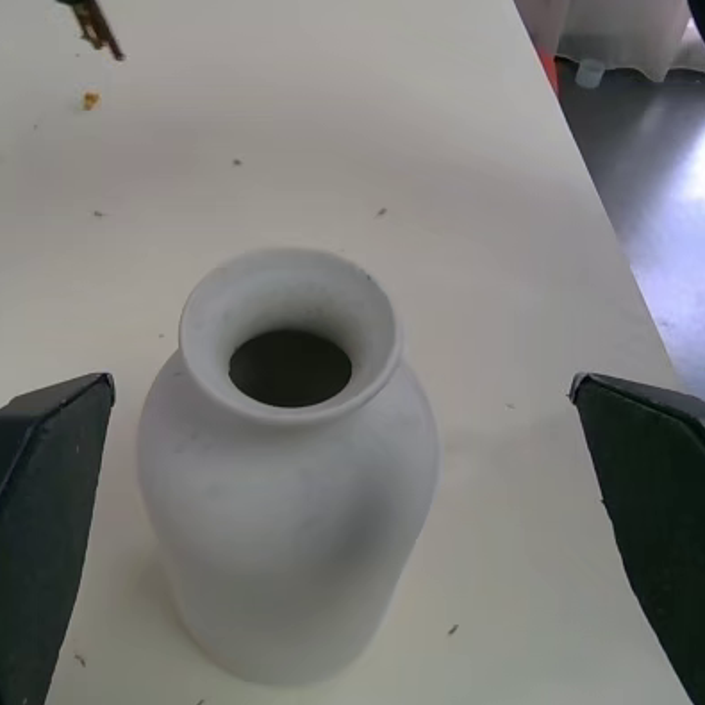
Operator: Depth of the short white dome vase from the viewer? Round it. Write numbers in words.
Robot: Fourteen centimetres.
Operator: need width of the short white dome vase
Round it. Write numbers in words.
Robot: Seven centimetres.
